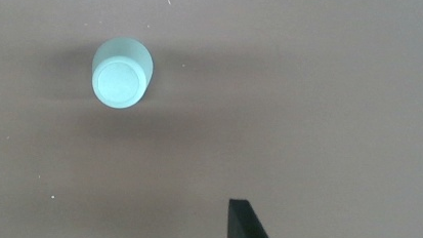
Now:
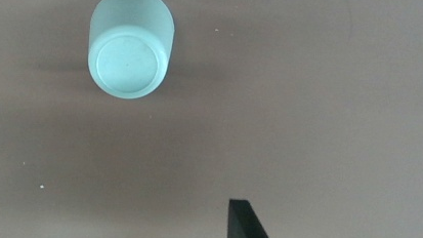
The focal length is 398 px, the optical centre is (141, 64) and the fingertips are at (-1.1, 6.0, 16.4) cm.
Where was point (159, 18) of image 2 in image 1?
[140, 53]
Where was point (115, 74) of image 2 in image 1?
[110, 89]
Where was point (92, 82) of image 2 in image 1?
[95, 100]
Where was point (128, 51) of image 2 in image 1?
[119, 73]
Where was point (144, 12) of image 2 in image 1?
[130, 49]
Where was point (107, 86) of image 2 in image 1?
[104, 98]
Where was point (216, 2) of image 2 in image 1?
[182, 45]
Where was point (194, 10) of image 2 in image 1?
[167, 52]
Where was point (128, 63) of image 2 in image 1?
[119, 82]
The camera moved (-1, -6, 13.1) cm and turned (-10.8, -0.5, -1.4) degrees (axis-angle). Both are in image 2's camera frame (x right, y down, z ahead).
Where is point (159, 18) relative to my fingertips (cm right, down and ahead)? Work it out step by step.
Same point in image 1: (140, 53)
Lens distortion: small
Without the rotation = (140, 53) rotated by (10.8, 0.5, 1.4) degrees = (145, -23)
Shift in y = -23 - 18 = -41 px
Pixels from centre = -23 - 64 = -87 px
Depth = (focal length * move down - pixels from centre * move ahead) / shift = (398 * (-6) - (-87) * 13.1) / (-41) = (-2388 - (-1139.7)) / (-41) = -1248.3 / (-41) = 30.4 cm
Right of the camera = (x - centre x) * depth / focal length = (159 - 141) * 30.4 / 398 = 1.4 cm
Down from the camera = (y - centre y) * depth / focal length = (18 - 64) * 30.4 / 398 = -3.5 cm
From the fingertips = (right, down, depth) - fingertips = (1.4, -3.5, 30.4) - (-1.1, 6.0, 16.4) = (2.5, -9.5, 14.0) cm
Would the fingertips close on that exact spot? no
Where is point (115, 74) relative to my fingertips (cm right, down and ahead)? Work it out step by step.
Same point in image 1: (110, 89)
Lens distortion: small
Without the rotation = (110, 89) rotated by (10.8, 0.5, 1.4) degrees = (114, 13)
Shift in y = 13 - 74 = -61 px
Pixels from centre = 13 - 64 = -51 px
Depth = (focal length * move down - pixels from centre * move ahead) / shift = (398 * (-6) - (-51) * 13.1) / (-61) = (-2388 - (-668.1)) / (-61) = -1719.9 / (-61) = 28.2 cm
Right of the camera = (x - centre x) * depth / focal length = (115 - 141) * 28.2 / 398 = -1.8 cm
Down from the camera = (y - centre y) * depth / focal length = (74 - 64) * 28.2 / 398 = 0.7 cm
From the fingertips = (right, down, depth) - fingertips = (-1.8, 0.7, 28.2) - (-1.1, 6.0, 16.4) = (-0.7, -5.3, 11.8) cm
Would the fingertips close on that exact spot? no
